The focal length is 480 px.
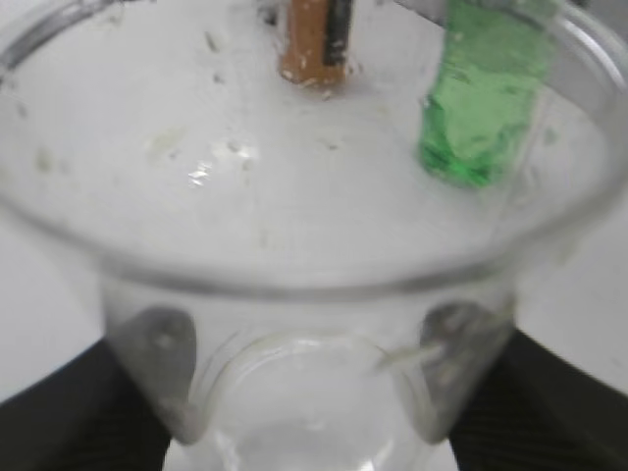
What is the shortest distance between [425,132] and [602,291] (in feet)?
0.389

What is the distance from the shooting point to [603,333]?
19.1 centimetres

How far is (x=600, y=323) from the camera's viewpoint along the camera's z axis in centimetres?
19.5

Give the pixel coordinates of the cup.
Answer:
(294, 264)

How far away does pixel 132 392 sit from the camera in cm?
7.7

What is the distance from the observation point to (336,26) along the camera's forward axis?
31.6 centimetres

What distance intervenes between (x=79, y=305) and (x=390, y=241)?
0.426ft

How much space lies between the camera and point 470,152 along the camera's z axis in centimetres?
25.4

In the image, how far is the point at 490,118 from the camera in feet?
0.796

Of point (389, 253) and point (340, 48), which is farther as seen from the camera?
point (340, 48)

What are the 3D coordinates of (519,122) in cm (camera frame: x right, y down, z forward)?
(10.2, -4.8, 24.3)

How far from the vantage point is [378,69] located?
1.215 feet

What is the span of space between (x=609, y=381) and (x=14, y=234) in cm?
22.6

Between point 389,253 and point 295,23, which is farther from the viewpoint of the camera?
point 295,23

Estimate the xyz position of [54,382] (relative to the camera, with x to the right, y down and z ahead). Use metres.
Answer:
(-0.040, 0.025, 0.075)

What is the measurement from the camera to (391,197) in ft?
0.816

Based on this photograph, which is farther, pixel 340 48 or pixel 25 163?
pixel 340 48

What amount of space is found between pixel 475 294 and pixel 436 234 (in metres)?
0.041
